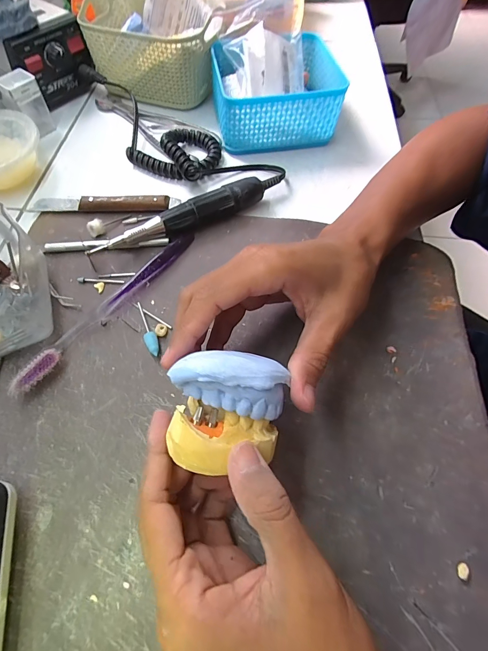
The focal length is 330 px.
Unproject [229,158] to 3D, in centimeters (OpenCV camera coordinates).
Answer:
(-1.9, -19.3, 36.5)

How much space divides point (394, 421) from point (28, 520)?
0.243 m

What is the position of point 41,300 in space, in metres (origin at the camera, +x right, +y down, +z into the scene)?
(-0.164, -0.022, 0.249)

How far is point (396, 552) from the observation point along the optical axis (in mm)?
214

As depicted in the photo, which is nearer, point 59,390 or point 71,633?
point 71,633

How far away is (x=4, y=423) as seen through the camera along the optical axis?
0.225 m

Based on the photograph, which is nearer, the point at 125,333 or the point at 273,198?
the point at 125,333

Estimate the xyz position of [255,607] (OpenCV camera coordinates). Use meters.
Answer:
(0.003, 0.109, 0.144)

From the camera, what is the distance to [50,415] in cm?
22.9

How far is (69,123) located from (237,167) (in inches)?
9.27

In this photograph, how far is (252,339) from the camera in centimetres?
26.5

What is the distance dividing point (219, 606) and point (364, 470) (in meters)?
0.126

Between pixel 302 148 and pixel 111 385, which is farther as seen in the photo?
pixel 302 148

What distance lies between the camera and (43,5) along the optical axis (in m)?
0.349

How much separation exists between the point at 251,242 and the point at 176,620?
0.261 m

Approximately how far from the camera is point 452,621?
203mm

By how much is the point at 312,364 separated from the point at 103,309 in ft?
0.560

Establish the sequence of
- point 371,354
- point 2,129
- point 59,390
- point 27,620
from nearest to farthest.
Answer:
1. point 27,620
2. point 59,390
3. point 371,354
4. point 2,129

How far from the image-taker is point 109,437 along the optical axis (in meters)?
0.226

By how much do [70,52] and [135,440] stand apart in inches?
18.08

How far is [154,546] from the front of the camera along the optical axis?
14.9 cm

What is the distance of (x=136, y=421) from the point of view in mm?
233

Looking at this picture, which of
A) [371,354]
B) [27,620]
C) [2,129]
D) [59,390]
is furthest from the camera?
[2,129]
